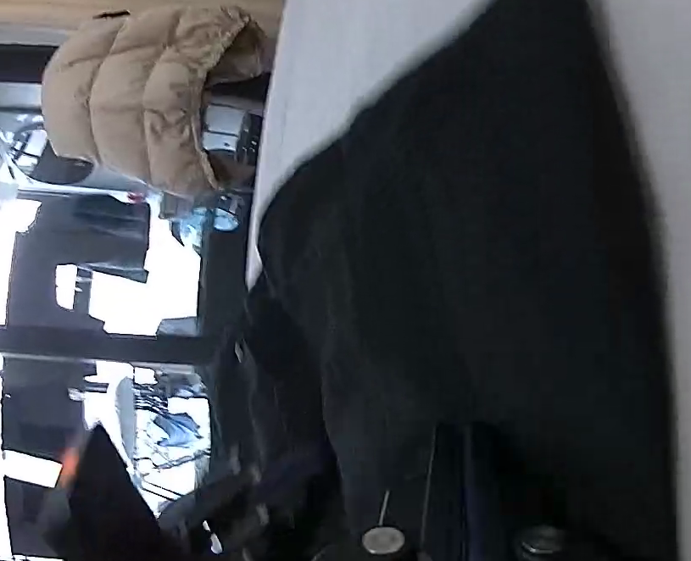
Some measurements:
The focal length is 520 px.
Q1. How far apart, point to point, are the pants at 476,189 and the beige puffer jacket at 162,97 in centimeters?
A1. 124.0

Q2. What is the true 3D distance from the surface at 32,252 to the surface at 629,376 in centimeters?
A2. 264.8

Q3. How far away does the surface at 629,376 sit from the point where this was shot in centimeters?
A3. 9.3

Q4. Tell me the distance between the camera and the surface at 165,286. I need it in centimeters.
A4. 260.6

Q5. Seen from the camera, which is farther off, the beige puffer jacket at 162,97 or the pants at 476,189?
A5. beige puffer jacket

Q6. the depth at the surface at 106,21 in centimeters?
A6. 118.8

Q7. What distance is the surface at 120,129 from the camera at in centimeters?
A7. 119.9

